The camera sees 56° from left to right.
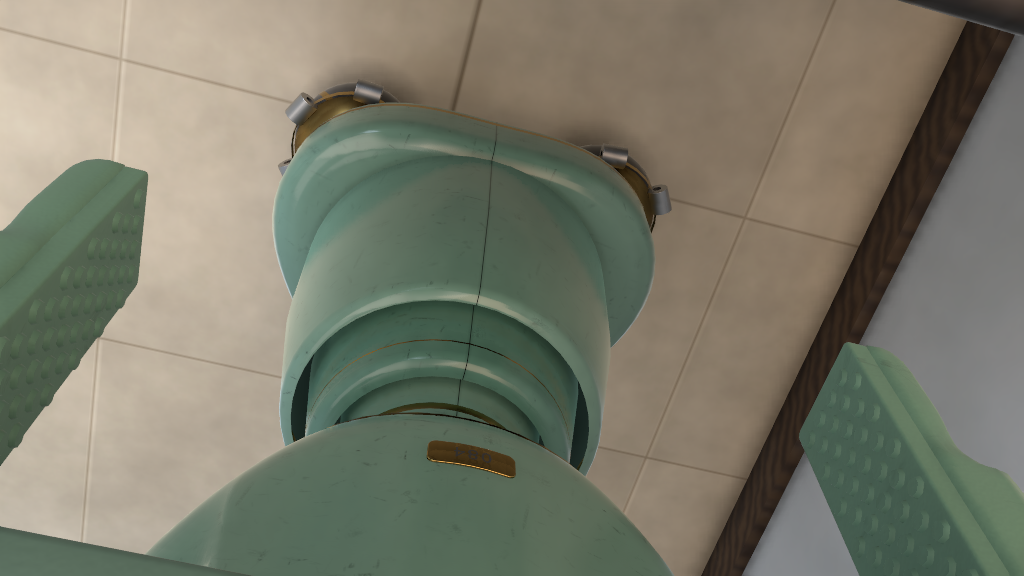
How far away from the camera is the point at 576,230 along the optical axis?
1.070 metres

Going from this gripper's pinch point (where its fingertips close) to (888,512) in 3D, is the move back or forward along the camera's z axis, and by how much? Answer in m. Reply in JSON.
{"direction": "back", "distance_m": 0.022}

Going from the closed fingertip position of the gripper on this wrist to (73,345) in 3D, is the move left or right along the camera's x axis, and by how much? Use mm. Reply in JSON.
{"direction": "left", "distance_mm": 55}

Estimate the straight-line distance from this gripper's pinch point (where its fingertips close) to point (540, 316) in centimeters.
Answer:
71.9

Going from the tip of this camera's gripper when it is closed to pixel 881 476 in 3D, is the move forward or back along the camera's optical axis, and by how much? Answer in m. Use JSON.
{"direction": "back", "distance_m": 0.019}

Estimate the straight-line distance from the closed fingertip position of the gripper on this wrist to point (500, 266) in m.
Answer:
0.743

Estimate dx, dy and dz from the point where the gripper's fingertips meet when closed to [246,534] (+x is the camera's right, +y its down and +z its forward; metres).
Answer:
(-0.147, 0.135, 0.385)

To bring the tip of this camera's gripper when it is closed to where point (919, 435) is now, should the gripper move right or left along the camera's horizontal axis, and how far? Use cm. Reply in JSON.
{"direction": "right", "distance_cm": 5.9}

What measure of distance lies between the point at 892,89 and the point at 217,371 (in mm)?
1089

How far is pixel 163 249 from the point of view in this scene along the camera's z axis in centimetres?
141.9

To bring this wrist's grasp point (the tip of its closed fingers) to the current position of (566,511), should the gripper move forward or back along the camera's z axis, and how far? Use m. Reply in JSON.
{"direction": "forward", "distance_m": 0.467}

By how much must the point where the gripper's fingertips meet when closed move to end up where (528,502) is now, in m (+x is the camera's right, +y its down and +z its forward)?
(0.013, 0.133, 0.455)

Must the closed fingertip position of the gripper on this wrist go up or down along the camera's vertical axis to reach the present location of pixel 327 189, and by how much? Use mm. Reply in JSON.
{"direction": "up", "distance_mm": 117}

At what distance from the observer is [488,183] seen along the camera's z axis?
1.025m

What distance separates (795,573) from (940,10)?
1062 millimetres

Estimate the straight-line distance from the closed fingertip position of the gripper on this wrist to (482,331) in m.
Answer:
0.702

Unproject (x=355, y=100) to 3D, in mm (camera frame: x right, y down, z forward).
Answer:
(-194, -233, 1187)

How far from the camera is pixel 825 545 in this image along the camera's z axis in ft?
4.438

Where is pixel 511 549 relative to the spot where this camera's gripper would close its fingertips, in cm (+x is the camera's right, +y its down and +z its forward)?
(0.2, 14.9, 40.4)

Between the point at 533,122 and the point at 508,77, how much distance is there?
0.072m
